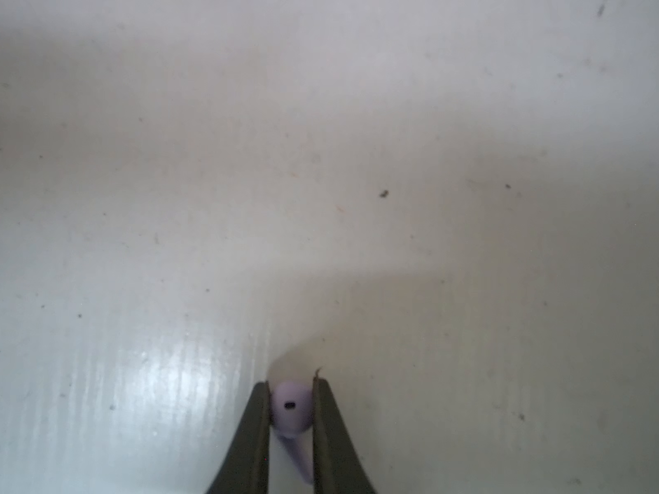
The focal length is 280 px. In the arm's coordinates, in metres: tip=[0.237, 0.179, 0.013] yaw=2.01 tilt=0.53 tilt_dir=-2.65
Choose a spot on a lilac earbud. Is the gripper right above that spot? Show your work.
Lilac earbud: at (289, 406)
Going straight down, the gripper lands at: (287, 397)
Gap right in the image ≈ 0.000 m
Gap up in the image ≈ -0.001 m
Image right, in the arm's axes = (cos(yaw), sin(yaw)) = (cos(2.01), sin(2.01)) = (-0.425, 0.905)
Image up, in the arm's axes = (-sin(yaw), cos(yaw)) = (-0.905, -0.425)
Move = gap right × image right + gap up × image up = 0.000 × (-0.425, 0.905) + (-0.001) × (-0.905, -0.425) = (0.001, 0.000) m
Target = tip + move = (0.237, 0.179) + (0.001, 0.000) = (0.238, 0.179) m
Length of the move = √(0.001² + 0.000²) = 0.001 m
Lined up (within 0.02 m)? 0.001 < 0.02, so yes
